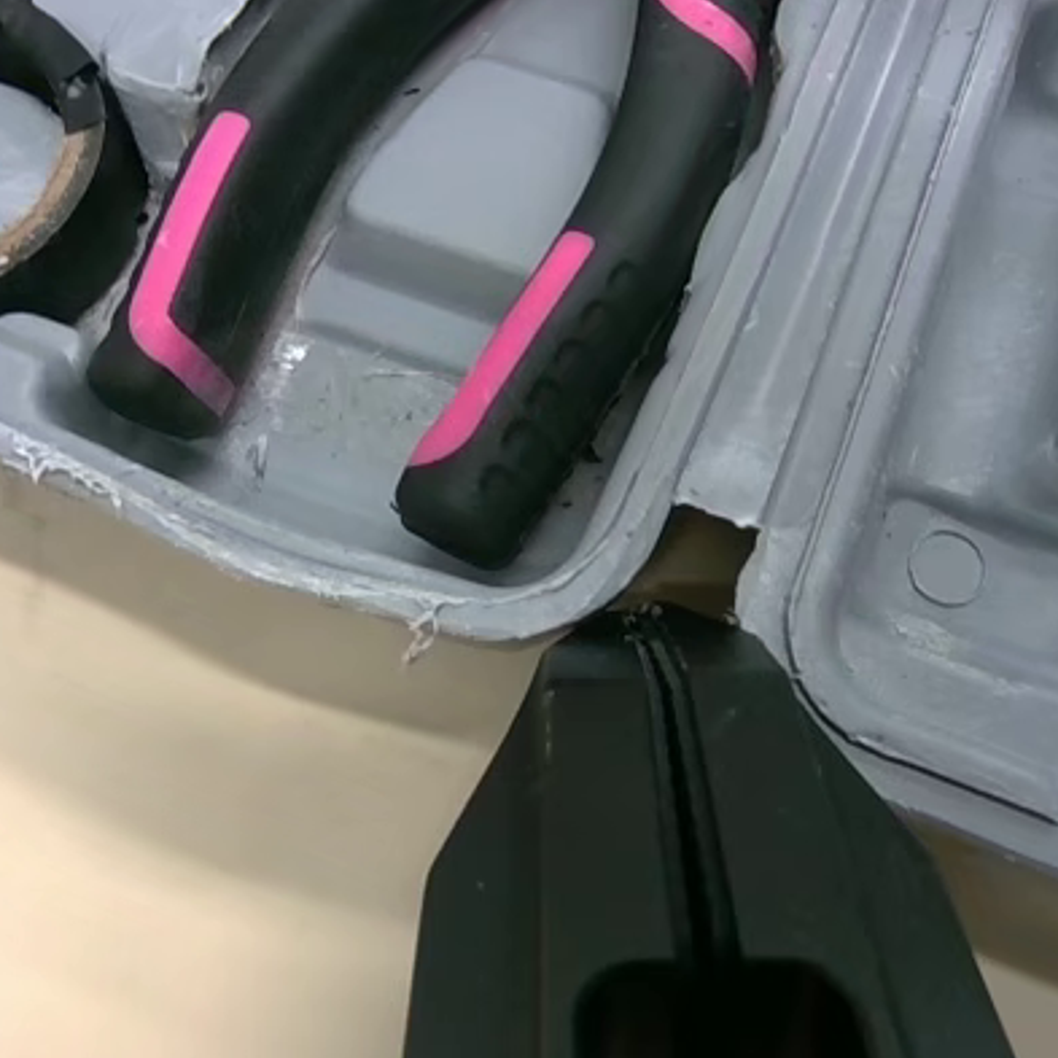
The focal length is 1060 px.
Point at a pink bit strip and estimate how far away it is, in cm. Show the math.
Pixel: (459, 421)
Endpoints: (428, 465), (584, 236)
Apparent size = sqrt((584 - 428)^2 + (465 - 236)^2) = 277 px
Actual size ≈ 2.7 cm
Distance from the camera = focal length * actual size / apparent size = 1060 * 2.7 / 277 = 10.3 cm
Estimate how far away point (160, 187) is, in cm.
12.0
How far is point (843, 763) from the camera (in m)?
0.076
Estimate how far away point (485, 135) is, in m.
0.116
